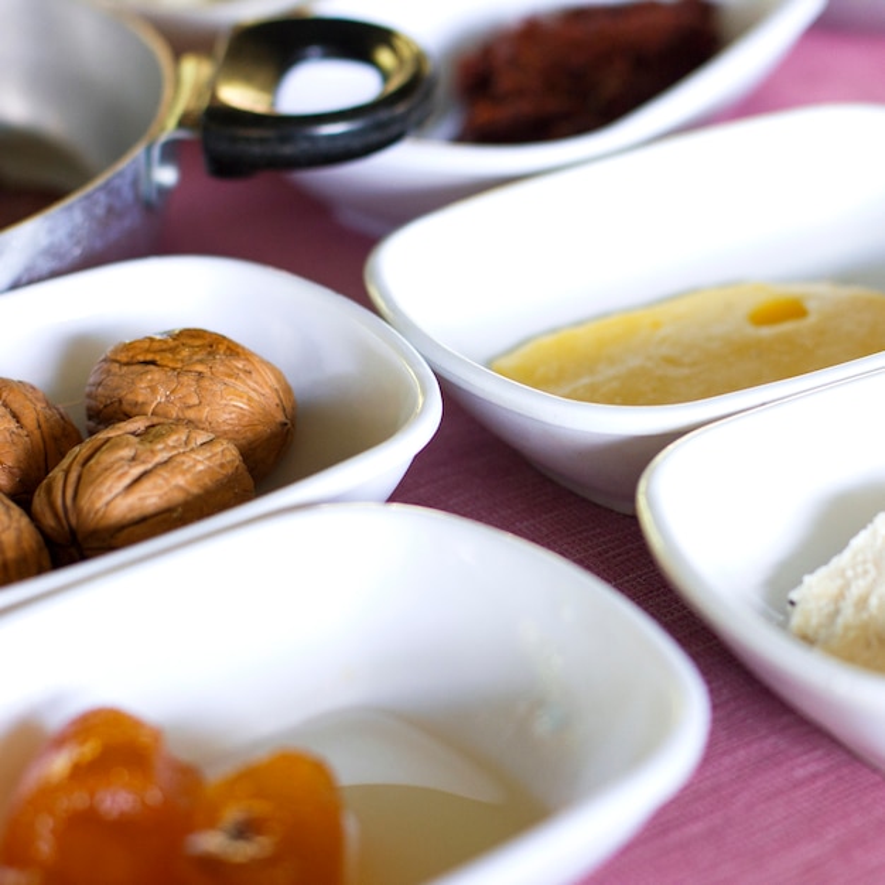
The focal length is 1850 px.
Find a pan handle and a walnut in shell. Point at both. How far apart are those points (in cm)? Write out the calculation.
Pan handle: at (323, 133), depth ≈ 40.6 cm
Walnut in shell: at (136, 487), depth ≈ 33.8 cm
Difference in the image plane ≈ 8.2 cm
Depth difference = 40.6 − 33.8 = 6.8 cm
Distance = √(difference in the image plane² + depth difference²) = √(8.2² + 6.8²) = 10.7 cm
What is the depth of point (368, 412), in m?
0.37
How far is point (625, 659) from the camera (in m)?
0.30
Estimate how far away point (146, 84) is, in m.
0.48
